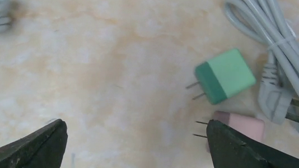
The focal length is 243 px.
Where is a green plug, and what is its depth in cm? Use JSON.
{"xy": [224, 76], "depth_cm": 22.9}
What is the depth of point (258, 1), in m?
0.219
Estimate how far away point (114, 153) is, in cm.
26.4
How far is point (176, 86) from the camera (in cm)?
26.2
